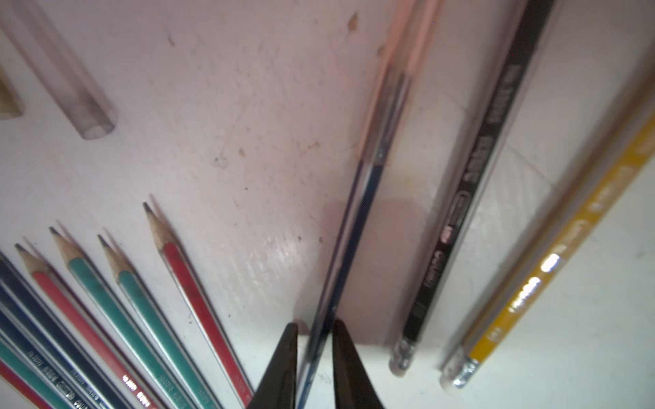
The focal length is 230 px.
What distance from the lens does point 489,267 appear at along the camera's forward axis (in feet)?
0.24

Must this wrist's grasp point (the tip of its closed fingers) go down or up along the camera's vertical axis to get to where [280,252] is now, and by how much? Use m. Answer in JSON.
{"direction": "up", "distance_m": 0.034}

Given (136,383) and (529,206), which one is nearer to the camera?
(529,206)

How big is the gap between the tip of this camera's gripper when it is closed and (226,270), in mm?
46

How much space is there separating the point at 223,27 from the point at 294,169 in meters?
0.04

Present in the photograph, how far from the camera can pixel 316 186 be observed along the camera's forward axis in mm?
76

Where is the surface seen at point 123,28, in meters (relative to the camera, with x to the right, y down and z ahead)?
(-0.060, -0.051, 0.071)

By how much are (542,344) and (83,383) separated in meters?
0.25

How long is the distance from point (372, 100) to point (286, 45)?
0.091 feet

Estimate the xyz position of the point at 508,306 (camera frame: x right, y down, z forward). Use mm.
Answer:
(64, 32, 76)

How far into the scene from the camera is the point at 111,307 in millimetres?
116

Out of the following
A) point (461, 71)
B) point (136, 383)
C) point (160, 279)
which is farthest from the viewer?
point (136, 383)

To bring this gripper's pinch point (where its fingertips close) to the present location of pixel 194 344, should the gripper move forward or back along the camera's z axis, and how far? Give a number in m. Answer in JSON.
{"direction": "forward", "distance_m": 0.024}

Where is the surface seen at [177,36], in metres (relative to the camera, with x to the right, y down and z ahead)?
(-0.042, -0.047, 0.069)

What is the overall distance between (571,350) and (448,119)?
0.284ft

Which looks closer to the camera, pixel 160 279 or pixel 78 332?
pixel 160 279

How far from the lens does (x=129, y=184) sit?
9.1 cm

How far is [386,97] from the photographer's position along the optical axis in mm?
63

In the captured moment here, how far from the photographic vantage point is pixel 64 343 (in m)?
0.14

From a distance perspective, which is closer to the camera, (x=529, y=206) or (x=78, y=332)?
(x=529, y=206)

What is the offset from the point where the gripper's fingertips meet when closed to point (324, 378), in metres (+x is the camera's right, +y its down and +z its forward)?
(0.003, 0.025, 0.011)

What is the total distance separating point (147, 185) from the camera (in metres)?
0.09

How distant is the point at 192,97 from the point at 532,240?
0.371 ft

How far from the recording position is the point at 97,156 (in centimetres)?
8.9

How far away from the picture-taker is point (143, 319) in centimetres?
11.0

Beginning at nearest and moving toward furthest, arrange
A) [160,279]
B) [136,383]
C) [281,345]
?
[281,345] < [160,279] < [136,383]

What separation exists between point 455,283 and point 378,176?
44mm
